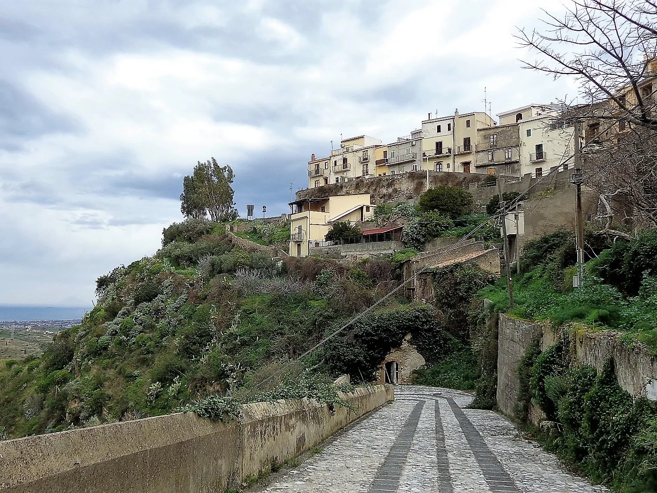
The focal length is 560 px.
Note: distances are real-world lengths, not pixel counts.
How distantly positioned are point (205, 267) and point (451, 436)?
35.7m

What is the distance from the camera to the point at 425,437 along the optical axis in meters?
11.8

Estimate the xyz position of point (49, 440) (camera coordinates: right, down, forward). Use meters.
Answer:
(-1.65, 1.14, 3.22)

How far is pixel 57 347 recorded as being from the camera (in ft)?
143

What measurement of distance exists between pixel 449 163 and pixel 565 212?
113 feet

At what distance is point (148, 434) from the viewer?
415 cm

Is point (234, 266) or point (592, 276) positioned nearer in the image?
point (592, 276)

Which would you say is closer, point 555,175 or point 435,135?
point 555,175

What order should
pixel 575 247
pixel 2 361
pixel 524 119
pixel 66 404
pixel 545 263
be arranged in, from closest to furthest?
pixel 575 247 → pixel 545 263 → pixel 66 404 → pixel 2 361 → pixel 524 119

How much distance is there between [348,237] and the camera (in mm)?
47650

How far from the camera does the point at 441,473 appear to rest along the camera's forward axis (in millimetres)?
7970

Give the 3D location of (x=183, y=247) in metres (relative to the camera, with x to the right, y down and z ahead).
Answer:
(-14.22, 0.07, 54.52)

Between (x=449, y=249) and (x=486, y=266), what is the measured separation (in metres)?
3.02

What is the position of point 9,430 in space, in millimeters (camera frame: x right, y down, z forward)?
(-19493, 11257, 33204)

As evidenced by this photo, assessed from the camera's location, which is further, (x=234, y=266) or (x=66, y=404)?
(x=234, y=266)

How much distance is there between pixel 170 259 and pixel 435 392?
3360 cm

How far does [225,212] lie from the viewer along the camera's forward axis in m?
70.3

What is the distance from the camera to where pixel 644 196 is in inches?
600

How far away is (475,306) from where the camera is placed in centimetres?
3034

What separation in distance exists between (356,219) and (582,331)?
44.0m

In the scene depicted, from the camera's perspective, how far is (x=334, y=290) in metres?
37.2

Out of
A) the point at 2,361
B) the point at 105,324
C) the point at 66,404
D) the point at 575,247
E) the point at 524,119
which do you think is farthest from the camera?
the point at 524,119

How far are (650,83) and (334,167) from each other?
64681 mm
